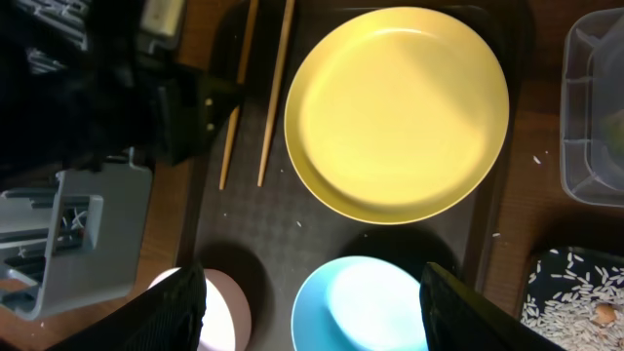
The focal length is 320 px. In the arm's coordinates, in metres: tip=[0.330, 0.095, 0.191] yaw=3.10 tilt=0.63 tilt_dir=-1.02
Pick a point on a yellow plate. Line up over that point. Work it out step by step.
Yellow plate: at (397, 103)
Where the gripper would land: (396, 232)
Error right in the image ≈ 0.004 m
Error up in the image ≈ 0.112 m
Image right, in the arm's axes = (cos(yaw), sin(yaw)) = (cos(3.10), sin(3.10)) = (-0.999, 0.042)
Image up, in the arm's axes = (-sin(yaw), cos(yaw)) = (-0.042, -0.999)
Move = error right × image right + error up × image up = 0.004 × (-0.999, 0.042) + 0.112 × (-0.042, -0.999) = (-0.009, -0.112) m
New position = tip + move = (0.330, 0.095) + (-0.009, -0.112) = (0.321, -0.017) m
Distance to move = √((-0.009)² + (-0.112)²) = 0.112 m
Lined up before the move (within 0.02 m)? 0.112 ≥ 0.02, so no
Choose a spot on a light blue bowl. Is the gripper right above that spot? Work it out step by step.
Light blue bowl: at (356, 308)
Where the gripper would land: (396, 232)
Error right in the image ≈ -0.035 m
Error up in the image ≈ -0.069 m
Image right, in the arm's axes = (cos(yaw), sin(yaw)) = (cos(3.10), sin(3.10)) = (-0.999, 0.042)
Image up, in the arm's axes = (-sin(yaw), cos(yaw)) = (-0.042, -0.999)
Move = error right × image right + error up × image up = -0.035 × (-0.999, 0.042) + (-0.069) × (-0.042, -0.999) = (0.038, 0.067) m
New position = tip + move = (0.330, 0.095) + (0.038, 0.067) = (0.368, 0.162) m
Distance to move = √(0.038² + 0.067²) = 0.077 m
Lined up (within 0.02 m)? 0.077 ≥ 0.02, so no
